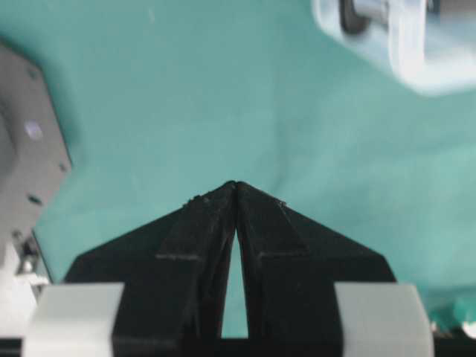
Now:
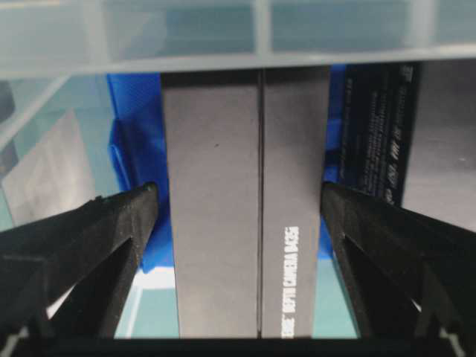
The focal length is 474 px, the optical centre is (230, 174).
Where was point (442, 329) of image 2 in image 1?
on the gripper
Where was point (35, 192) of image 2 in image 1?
out of view
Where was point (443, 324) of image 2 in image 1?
on the gripper
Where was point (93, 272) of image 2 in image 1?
on the gripper
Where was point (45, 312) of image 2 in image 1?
on the gripper
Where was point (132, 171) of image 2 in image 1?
out of view
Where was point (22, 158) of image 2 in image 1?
out of view
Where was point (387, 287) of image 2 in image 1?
on the gripper
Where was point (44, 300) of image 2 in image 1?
on the gripper
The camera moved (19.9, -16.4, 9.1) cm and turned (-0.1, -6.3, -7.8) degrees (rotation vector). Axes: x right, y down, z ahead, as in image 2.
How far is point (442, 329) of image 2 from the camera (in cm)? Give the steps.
Match in image 1: it moves with the camera, so can't triangulate
Depth by eye ≈ 8.6 cm
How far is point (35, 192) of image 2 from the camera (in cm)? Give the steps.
Match in image 1: out of view, so can't triangulate
Depth by eye ≈ 14.0 cm
